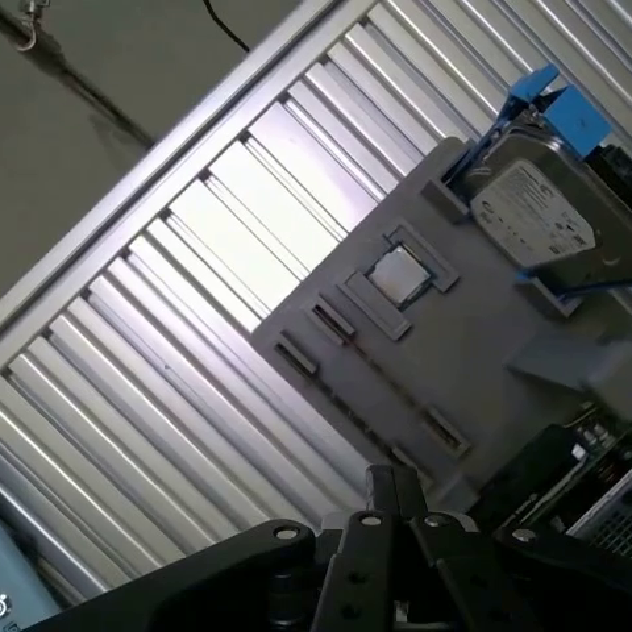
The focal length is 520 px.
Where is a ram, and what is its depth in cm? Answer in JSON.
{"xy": [574, 454], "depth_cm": 29.9}
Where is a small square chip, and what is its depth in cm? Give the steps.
Pixel: (394, 275)
Edges: (381, 258), (416, 293)
Apparent size = sqrt((416 - 381)^2 + (293 - 258)^2) = 49 px
True size: about 3.4 cm
Depth = focal length * true size / apparent size = 520 * 3.4 / 49 = 36.1 cm
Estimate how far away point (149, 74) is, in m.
1.03
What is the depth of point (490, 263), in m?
0.37
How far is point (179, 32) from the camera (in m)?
1.03
